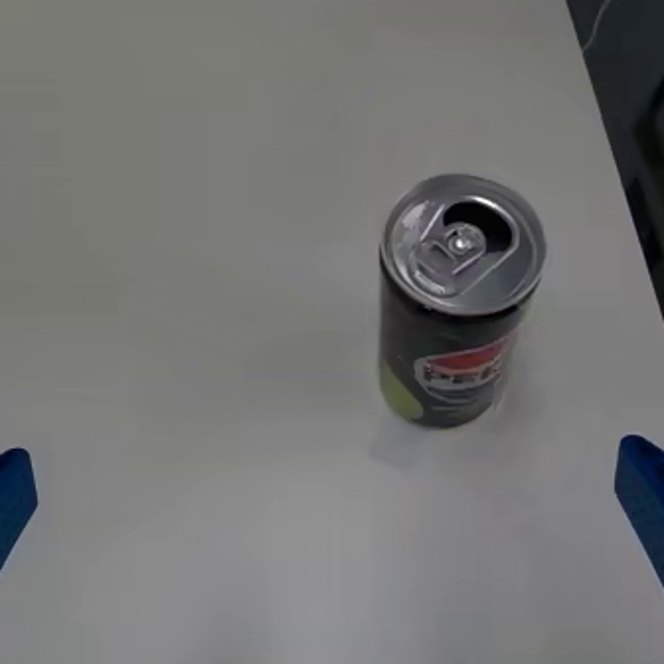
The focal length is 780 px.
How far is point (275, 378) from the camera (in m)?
0.33
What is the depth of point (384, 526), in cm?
29.5
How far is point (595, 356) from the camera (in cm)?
33.0
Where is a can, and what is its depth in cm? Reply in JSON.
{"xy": [459, 275], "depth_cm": 23.9}
